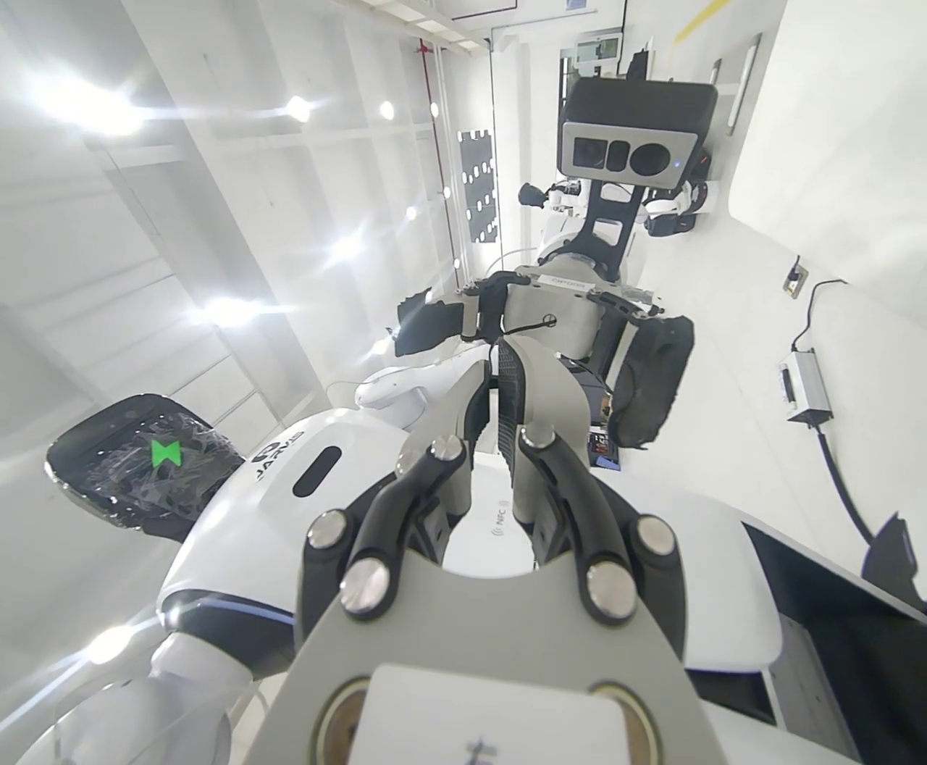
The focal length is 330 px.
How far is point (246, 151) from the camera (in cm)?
397.8
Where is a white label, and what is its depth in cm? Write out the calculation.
Pixel: (420, 716)
Endpoints: (362, 715), (622, 715)
Apparent size = 622 − 362 = 260 px
Actual size ≈ 3.8 cm
Distance from the camera = focal length × actual size ÷ apparent size = 330 × 3.8 ÷ 260 = 4.8 cm
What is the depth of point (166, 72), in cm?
332.9
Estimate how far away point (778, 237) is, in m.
0.41
